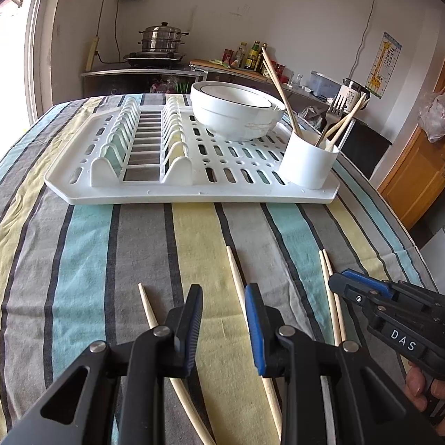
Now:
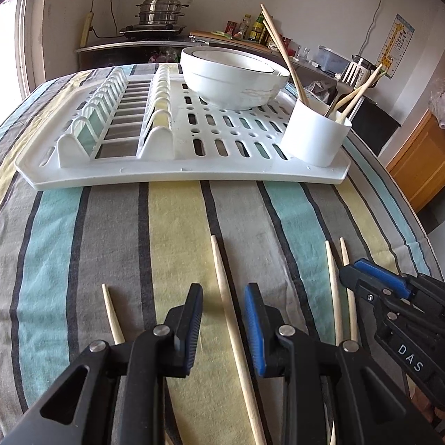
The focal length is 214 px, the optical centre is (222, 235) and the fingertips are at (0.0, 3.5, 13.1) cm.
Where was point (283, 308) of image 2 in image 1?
[286, 303]
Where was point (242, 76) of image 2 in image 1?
[245, 112]
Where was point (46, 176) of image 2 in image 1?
[79, 192]
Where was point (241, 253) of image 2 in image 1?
[251, 260]
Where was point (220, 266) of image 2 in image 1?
[235, 269]
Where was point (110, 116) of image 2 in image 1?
[130, 144]
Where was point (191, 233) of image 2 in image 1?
[210, 245]
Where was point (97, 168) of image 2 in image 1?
[126, 189]
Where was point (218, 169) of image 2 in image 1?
[228, 193]
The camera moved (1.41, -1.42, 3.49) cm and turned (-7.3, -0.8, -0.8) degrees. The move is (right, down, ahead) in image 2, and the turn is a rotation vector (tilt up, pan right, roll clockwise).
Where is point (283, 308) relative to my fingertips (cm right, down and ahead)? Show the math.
Same point in image 1: (286, 303)
Lens distortion: small
Without the rotation = (286, 303) rotated by (7.3, 0.8, 0.8) degrees = (286, 275)
Shift in y = 275 - 308 = -33 px
Pixels from centre = 275 - 235 = 40 px
Depth = (focal length × move down - pixels from centre × move ahead) / shift = (214 × (-1.42) - 40 × 3.49) / (-33) = (-303.88 - 139.6) / (-33) = -443.48 / (-33) = 13.4 cm
Right of the camera ≈ 4.1 cm
Down from the camera ≈ 5.0 cm
Offset = (right, down, depth) - fingertips = (4.1, 5.0, 13.4) - (0.0, 3.5, 13.1) = (4.1, 1.5, 0.3) cm
Between the fingers? maybe
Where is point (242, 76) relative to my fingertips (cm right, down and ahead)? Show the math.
Same point in image 1: (245, 112)
Lens distortion: large, but it mostly cancels out here
Without the rotation = (245, 112) rotated by (7.3, 0.8, 0.8) degrees = (252, 73)
Shift in x = 252 - 242 = 10 px
Pixels from centre = 252 - 222 = 30 px
Depth = (focal length × move right - pixels from centre × move ahead) / shift = (214 × 1.41 - 30 × 3.49) / 10 = (301.74 - 104.7) / 10 = 197.04 / 10 = 19.7 cm
Right of the camera ≈ 2.3 cm
Down from the camera ≈ -18.3 cm
Offset = (right, down, depth) - fingertips = (2.3, -18.3, 19.7) - (0.0, 3.5, 13.1) = (2.3, -21.8, 6.6) cm
Between the fingers? no
